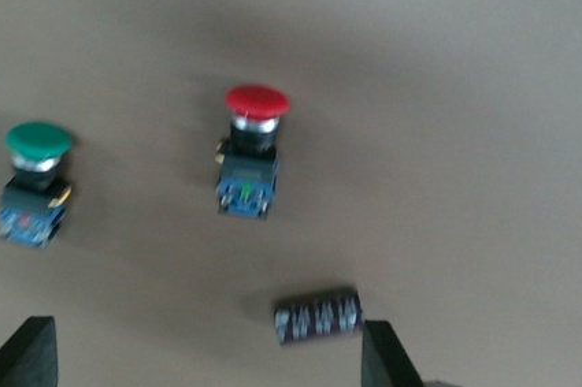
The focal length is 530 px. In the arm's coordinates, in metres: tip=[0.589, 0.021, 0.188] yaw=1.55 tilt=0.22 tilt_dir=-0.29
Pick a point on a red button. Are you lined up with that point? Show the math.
Red button: pixel (254, 101)
Spot straight below the gripper: (245, 149)
Gap right in the image: about 0.005 m
Gap up in the image: about 0.029 m
Image right, in the arm's axes = (cos(yaw), sin(yaw)) = (cos(1.55), sin(1.55)) = (0.021, 1.000)
Image up, in the arm's axes = (-sin(yaw), cos(yaw)) = (-1.000, 0.021)
Move = gap right * image right + gap up * image up = 0.005 * (0.021, 1.000) + 0.029 * (-1.000, 0.021) = (-0.029, 0.006) m
New position = tip + move = (0.589, 0.021) + (-0.029, 0.006) = (0.560, 0.027) m
Length of the move = sqrt((-0.029)^2 + 0.006^2) = 0.030 m
Lined up (within 0.02 m)? 0.030 >= 0.02, so no
